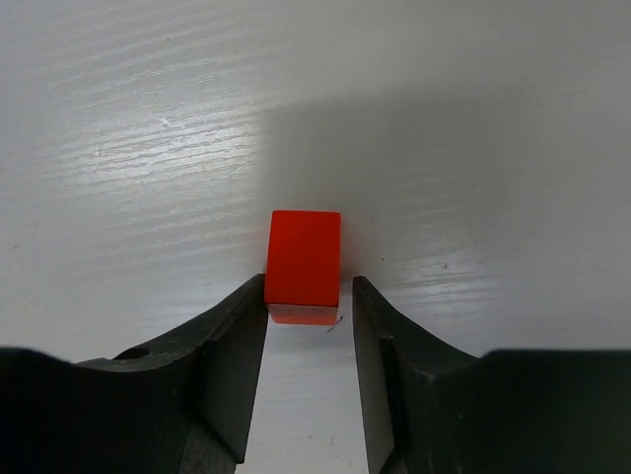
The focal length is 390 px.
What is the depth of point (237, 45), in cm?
11.9
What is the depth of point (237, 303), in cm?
11.0
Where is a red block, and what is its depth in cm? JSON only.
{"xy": [303, 252], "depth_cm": 13.0}
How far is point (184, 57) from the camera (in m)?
0.12
